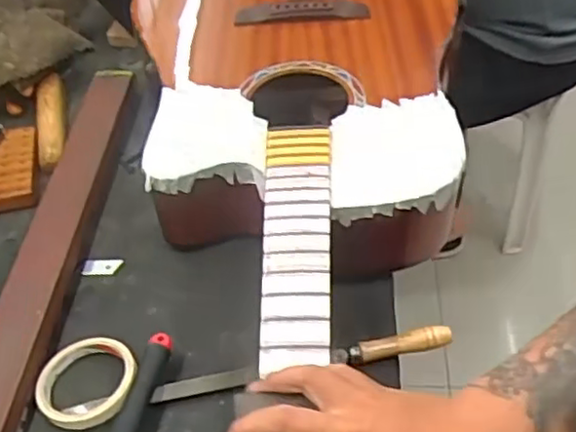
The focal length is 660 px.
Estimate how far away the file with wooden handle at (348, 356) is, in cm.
57.9
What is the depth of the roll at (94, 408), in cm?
58.7
